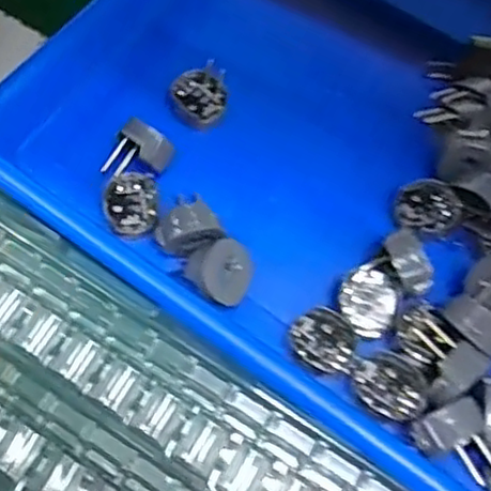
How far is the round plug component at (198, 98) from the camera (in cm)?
34.6
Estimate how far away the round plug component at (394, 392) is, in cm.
28.1
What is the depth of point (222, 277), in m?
0.290
